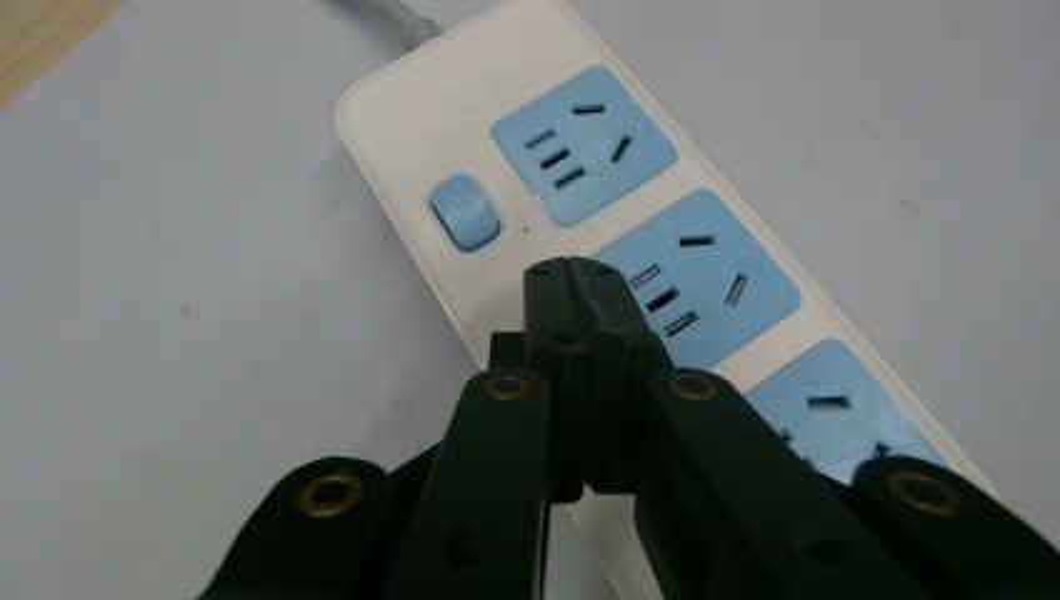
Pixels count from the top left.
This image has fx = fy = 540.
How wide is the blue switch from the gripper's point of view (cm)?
about 1.2 cm

